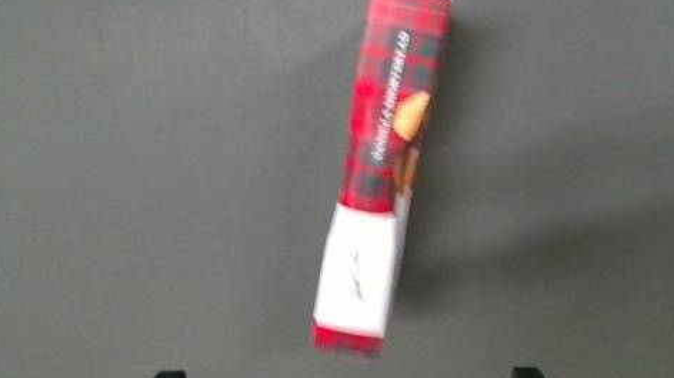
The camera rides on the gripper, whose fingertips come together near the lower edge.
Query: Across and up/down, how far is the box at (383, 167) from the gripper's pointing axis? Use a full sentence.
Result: The sideways and vertical offset from the gripper's axis to the box at (383, 167) is 0.011 m right and 0.045 m up.
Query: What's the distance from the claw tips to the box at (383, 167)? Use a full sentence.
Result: The box is located 0.146 m from the end effector's fingertips.
